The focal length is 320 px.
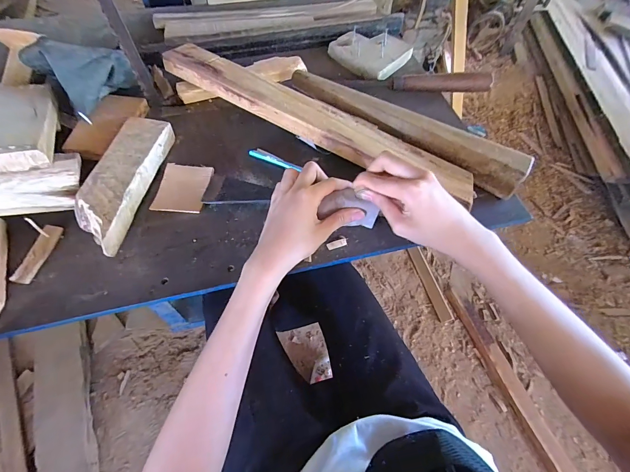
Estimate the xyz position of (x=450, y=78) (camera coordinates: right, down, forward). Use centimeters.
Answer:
(21.7, -25.4, 51.7)

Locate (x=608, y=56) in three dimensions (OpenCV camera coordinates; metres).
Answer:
(1.626, -0.995, 1.774)

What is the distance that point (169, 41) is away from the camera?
535mm

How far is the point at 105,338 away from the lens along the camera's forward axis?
102.7 centimetres

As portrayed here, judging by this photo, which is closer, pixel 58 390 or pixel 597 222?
pixel 58 390

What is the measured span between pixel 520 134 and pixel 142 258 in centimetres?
186.2

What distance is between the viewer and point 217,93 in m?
0.464

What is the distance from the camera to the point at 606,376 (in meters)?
0.298

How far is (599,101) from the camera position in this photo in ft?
5.126

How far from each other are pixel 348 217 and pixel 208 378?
219mm

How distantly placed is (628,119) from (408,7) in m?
1.147

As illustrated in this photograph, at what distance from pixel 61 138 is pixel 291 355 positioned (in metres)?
0.830

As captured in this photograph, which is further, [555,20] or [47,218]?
[555,20]

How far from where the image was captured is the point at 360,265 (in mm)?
1204

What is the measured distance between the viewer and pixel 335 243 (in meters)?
0.374

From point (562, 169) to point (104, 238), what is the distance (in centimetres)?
182.9

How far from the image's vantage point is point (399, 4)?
1329mm

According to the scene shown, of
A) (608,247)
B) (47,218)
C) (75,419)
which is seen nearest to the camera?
(47,218)

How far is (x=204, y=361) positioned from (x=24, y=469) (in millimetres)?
948

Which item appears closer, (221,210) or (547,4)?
(221,210)

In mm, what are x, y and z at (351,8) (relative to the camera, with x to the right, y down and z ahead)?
(73, -460, 648)

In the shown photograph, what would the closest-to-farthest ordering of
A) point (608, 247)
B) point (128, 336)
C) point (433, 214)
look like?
1. point (433, 214)
2. point (128, 336)
3. point (608, 247)

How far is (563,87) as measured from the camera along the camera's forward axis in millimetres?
1622
